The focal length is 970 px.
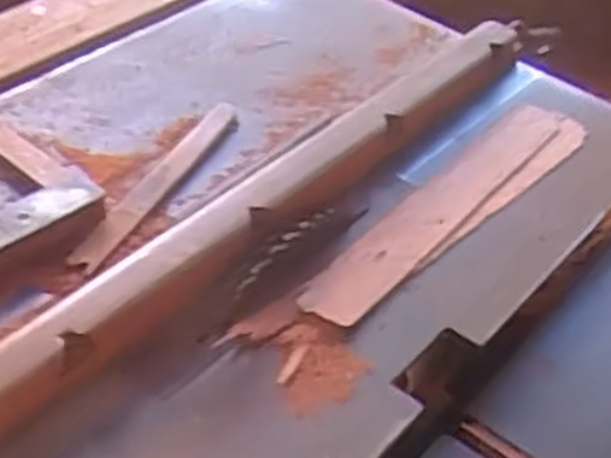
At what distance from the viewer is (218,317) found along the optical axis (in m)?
0.714

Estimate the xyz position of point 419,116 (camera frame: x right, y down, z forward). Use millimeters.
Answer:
(111, -110, 957)

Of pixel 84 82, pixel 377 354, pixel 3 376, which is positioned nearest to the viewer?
pixel 3 376

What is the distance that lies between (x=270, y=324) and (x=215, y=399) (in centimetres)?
7.8

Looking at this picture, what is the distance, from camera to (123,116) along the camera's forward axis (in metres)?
0.920

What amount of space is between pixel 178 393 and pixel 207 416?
0.086 feet

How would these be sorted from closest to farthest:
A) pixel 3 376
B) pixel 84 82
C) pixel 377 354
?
pixel 3 376 < pixel 377 354 < pixel 84 82

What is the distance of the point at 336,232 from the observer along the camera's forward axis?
81.3 centimetres

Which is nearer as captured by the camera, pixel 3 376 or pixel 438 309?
pixel 3 376

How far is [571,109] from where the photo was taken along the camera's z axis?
1051 mm

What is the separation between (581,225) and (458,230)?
121mm

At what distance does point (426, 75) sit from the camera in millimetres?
984

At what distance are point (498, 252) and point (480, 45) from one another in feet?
0.996

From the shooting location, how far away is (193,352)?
697 mm

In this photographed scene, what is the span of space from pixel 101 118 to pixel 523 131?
1.369 feet

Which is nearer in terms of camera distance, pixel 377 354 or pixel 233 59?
pixel 377 354

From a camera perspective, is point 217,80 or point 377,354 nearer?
point 377,354

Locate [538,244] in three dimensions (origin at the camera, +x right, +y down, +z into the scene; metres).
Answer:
(0.202, 0.013, 0.856)

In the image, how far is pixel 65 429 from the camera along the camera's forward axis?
0.626 m

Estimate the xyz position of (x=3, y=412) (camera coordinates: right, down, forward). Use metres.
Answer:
(-0.194, 0.118, 0.611)

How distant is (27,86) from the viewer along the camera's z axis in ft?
3.026

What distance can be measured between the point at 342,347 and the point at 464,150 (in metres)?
0.313

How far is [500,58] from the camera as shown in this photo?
107.0cm
